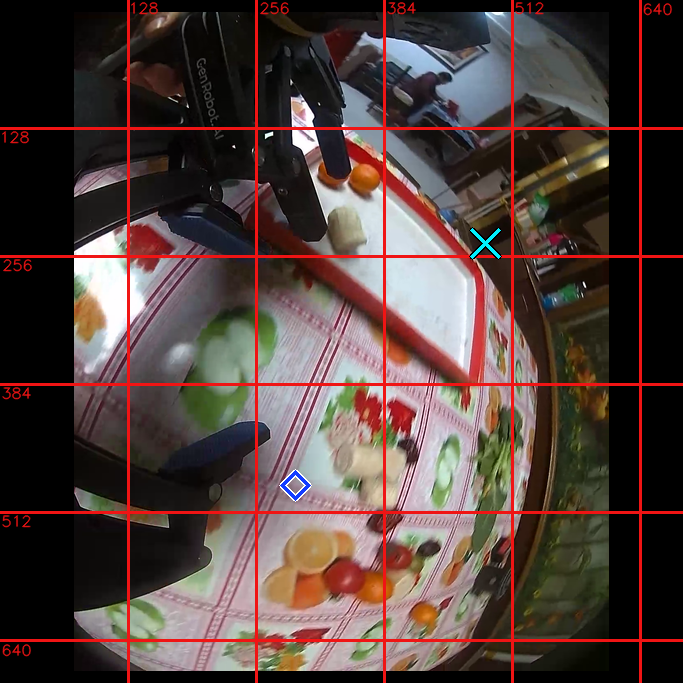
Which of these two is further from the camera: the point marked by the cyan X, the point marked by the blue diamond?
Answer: point marked by the cyan X
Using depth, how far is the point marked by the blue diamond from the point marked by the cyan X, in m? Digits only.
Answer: 2.109
